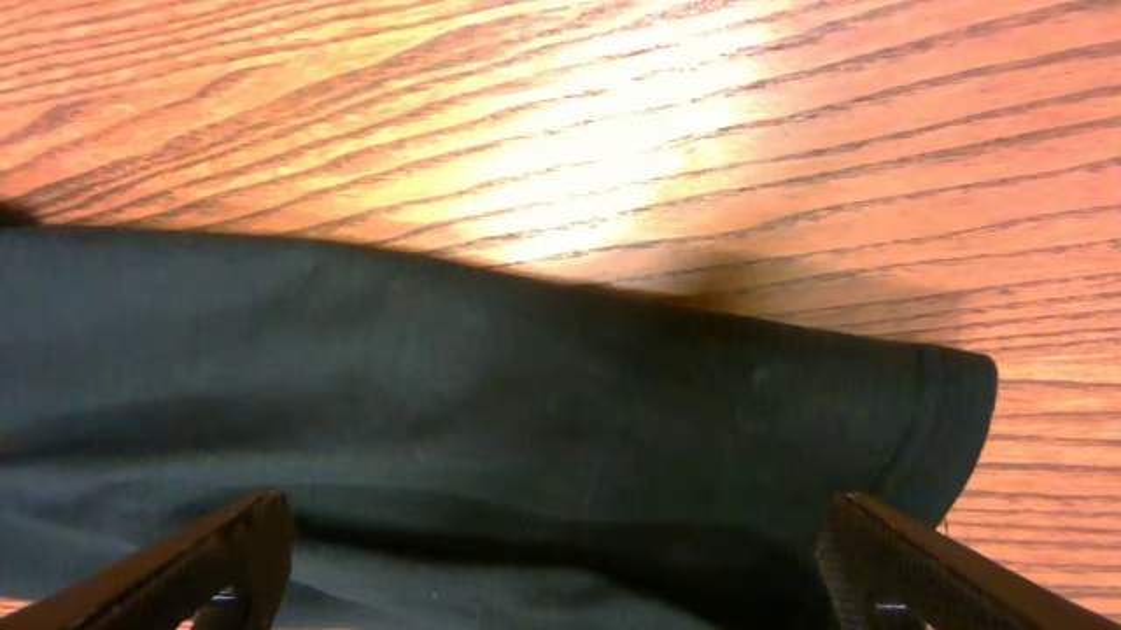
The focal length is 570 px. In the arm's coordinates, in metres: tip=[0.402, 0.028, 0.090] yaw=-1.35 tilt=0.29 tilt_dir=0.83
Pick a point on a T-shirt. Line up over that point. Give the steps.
T-shirt: pixel (524, 385)
Where the gripper would land: (602, 372)
Error right in the image ≈ -0.025 m
Error up in the image ≈ -0.006 m
Image right, in the arm's axes = (cos(yaw), sin(yaw)) = (cos(-1.35), sin(-1.35)) = (0.219, -0.976)
Image up, in the arm's axes = (-sin(yaw), cos(yaw)) = (0.976, 0.219)
Move = error right × image right + error up × image up = -0.025 × (0.219, -0.976) + (-0.006) × (0.976, 0.219) = (-0.011, 0.023) m
New position = tip + move = (0.402, 0.028) + (-0.011, 0.023) = (0.391, 0.051) m
Distance to move = √((-0.011)² + 0.023²) = 0.025 m
Lined up to begin with (within 0.02 m)? 0.025 ≥ 0.02, so no
